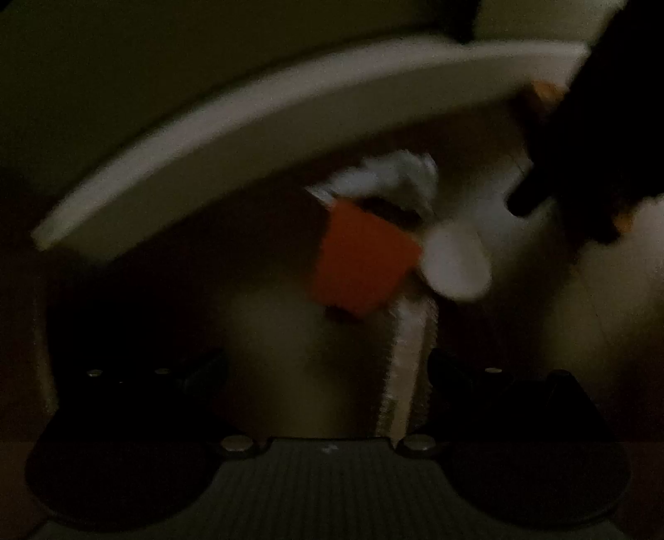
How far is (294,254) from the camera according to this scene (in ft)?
1.104

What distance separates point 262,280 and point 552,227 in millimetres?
361

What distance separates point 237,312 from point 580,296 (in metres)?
0.420

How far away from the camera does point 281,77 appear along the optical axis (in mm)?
261

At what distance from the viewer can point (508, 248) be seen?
1.025 ft

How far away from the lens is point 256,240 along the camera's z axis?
0.341 meters

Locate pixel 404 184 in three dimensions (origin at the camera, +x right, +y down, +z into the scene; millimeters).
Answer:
(77, -90, 294)

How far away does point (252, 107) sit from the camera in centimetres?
25.8

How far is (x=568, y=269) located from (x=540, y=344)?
0.105 meters

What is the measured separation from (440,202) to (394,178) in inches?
2.75

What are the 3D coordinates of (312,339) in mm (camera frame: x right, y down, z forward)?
(-15, 66, 316)

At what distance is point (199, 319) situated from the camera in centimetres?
32.7

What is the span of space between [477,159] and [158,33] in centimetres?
36.9

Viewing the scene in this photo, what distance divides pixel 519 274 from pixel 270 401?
1.009 ft

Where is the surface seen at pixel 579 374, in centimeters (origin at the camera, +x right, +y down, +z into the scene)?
(31.3, 12.2, 27.6)

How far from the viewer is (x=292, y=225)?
34.2 centimetres

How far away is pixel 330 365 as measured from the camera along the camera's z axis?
31.0 centimetres

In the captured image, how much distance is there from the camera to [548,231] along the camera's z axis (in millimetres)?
314
